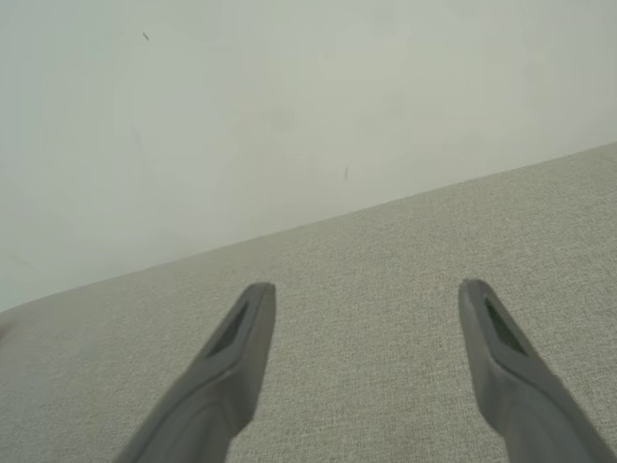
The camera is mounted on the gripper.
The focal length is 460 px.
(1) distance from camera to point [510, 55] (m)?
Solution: Maybe 0.563 meters.
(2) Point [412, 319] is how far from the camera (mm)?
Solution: That's 278 millimeters.
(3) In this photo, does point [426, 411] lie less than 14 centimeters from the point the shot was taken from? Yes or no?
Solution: No
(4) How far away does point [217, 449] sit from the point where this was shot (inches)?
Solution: Its depth is about 3.1 inches.
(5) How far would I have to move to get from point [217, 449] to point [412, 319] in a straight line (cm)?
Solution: It comes to 21.6 centimeters.
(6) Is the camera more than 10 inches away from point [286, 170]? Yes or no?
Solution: Yes
